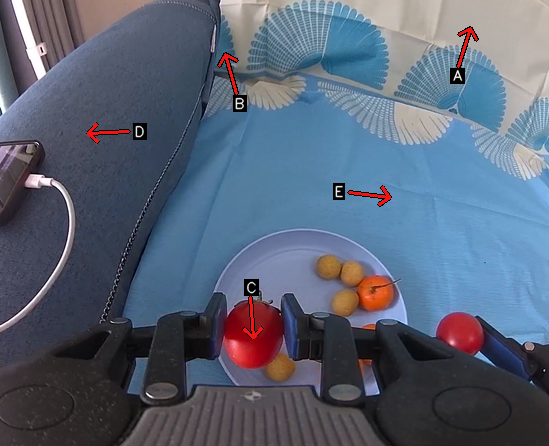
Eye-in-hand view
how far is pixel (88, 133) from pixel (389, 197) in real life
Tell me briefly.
They're about 38.1 centimeters apart.

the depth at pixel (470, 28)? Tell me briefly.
Looks like 42.2 centimeters.

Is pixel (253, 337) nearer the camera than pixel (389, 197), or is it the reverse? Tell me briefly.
Pretty sure it's pixel (253, 337).

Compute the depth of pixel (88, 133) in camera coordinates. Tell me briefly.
24.0 centimeters.

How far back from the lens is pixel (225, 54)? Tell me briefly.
Somewhere near 50.1 centimeters.

